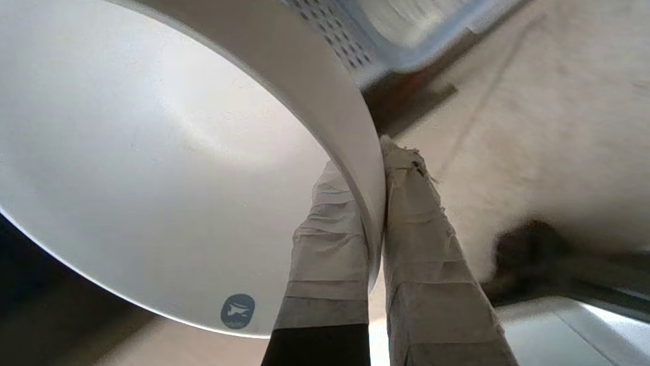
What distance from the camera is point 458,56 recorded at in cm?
53.4

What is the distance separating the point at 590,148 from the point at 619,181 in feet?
0.195

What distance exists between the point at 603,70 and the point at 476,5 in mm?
326

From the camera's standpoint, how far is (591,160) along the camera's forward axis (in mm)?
585

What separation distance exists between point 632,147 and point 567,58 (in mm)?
144

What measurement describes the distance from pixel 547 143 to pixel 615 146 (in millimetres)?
85

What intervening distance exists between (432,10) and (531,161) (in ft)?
1.292

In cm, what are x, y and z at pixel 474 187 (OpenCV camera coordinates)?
(25.2, 0.7, 71.8)

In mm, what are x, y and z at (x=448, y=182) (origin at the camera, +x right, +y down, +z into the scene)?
(217, -1, 744)

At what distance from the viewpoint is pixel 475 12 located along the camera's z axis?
318mm

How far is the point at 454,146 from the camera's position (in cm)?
70.9

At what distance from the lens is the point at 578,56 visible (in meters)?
0.542

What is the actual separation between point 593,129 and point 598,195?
3.93 inches

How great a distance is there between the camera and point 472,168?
705 mm

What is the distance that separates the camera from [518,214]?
687 mm

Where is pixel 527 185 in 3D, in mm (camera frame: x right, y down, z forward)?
(316, 3, 657)

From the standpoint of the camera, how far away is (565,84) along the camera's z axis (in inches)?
22.30

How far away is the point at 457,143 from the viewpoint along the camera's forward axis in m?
0.703
